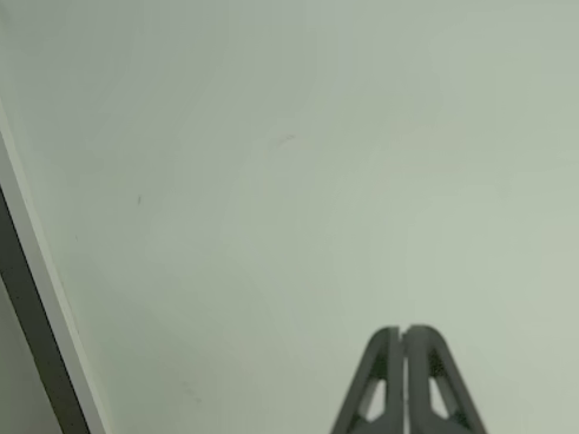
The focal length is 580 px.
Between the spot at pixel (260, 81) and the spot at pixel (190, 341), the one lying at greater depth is the spot at pixel (190, 341).
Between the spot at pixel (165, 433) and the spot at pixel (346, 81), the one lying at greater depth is the spot at pixel (165, 433).
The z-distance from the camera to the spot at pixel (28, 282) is 76.2 cm.
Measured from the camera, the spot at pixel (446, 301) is 67.5 cm away.
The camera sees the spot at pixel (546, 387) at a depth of 69.4 cm.
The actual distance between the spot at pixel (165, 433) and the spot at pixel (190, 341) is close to 17.8 cm.
